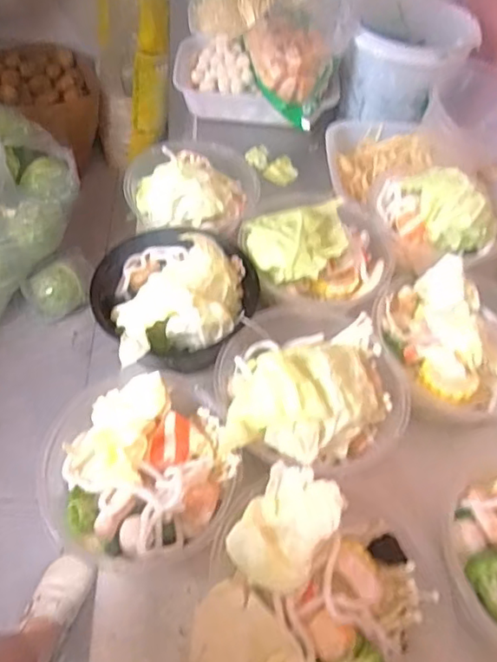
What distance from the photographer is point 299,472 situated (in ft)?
1.565

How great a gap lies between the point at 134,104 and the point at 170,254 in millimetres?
1559

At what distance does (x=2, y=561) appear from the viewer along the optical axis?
1327 mm

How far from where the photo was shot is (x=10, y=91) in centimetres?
212.3

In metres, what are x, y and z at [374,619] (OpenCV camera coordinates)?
(0.086, 0.200, 0.457)

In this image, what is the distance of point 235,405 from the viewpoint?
0.503 metres

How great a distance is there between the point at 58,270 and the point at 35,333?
0.200 meters

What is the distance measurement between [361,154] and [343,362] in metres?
0.529

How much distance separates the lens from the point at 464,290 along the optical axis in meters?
0.621

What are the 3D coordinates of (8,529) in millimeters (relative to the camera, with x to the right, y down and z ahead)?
(-560, 457, 1371)

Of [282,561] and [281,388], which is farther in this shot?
[281,388]

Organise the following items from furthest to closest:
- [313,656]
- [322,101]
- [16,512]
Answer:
[16,512] > [322,101] > [313,656]

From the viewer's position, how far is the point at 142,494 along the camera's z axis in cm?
46.3

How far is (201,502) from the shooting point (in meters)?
0.474

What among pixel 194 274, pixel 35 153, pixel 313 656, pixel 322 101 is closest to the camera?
pixel 313 656

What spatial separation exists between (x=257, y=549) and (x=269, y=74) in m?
0.754

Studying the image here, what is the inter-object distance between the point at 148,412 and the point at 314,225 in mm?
276

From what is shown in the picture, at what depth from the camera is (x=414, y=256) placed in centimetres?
67.1

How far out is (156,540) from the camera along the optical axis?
18.04 inches

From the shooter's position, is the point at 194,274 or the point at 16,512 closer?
the point at 194,274

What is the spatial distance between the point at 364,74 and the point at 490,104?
202mm

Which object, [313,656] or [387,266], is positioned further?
[387,266]

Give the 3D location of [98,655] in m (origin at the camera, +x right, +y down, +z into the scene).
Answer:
(-0.116, 0.244, 0.472)
